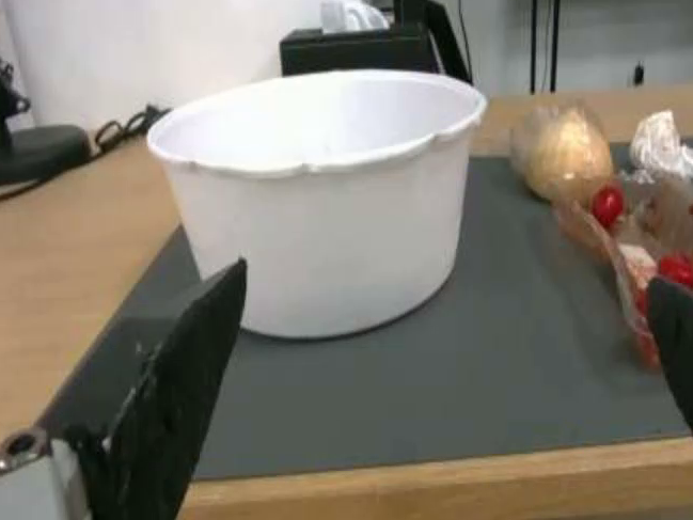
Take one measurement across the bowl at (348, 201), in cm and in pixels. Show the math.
True size ≈ 18.1 cm
Edge pixels: (181, 222), (464, 188)
Size in the image = √((464 - 181)² + (222 - 188)²) = 285 px
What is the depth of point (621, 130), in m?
0.69
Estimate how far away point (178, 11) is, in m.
0.82
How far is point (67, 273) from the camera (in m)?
0.43
